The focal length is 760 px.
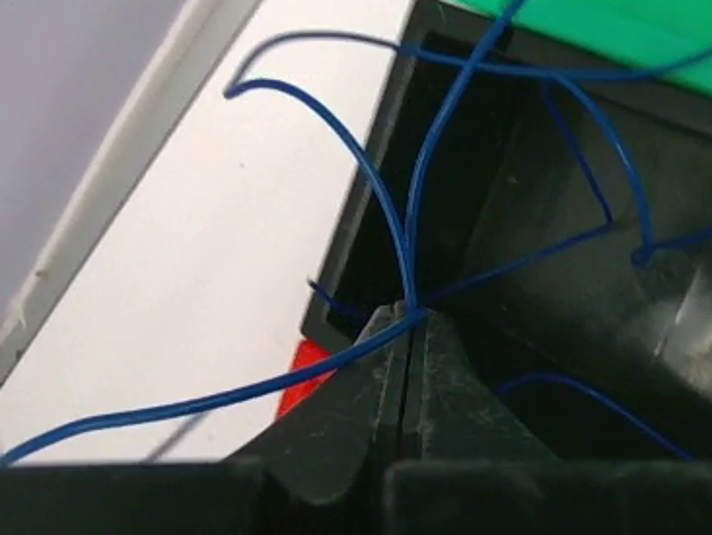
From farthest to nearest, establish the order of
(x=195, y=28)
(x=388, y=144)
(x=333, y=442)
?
1. (x=195, y=28)
2. (x=388, y=144)
3. (x=333, y=442)

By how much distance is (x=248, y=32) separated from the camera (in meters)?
0.388

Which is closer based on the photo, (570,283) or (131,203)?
(570,283)

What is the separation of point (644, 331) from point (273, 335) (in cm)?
18.8

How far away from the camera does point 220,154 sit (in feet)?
1.326

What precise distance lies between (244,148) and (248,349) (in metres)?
0.102

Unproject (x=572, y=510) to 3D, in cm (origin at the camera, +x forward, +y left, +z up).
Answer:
(3.1, -0.9, -1.0)

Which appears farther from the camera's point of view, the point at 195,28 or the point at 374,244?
the point at 195,28

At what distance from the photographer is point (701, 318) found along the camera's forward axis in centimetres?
25.4

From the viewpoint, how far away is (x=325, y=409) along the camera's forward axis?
0.094m

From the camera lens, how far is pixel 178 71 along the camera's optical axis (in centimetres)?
44.4

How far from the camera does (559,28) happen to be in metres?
0.206

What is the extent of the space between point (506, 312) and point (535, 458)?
0.230 m

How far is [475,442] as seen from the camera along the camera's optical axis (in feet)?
0.262

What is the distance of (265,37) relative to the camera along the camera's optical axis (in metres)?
0.380

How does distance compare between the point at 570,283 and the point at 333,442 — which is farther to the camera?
the point at 570,283

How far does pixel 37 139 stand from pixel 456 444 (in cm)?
42.2

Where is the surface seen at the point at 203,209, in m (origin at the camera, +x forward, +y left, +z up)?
(0.414, 0.080, 0.031)

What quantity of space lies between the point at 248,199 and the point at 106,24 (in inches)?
4.67

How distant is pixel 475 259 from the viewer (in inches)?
12.12

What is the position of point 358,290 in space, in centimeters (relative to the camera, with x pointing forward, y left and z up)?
(26.8, -0.2, -0.8)

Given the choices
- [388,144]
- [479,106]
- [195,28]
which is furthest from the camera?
[195,28]

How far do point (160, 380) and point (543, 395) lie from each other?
0.801 feet
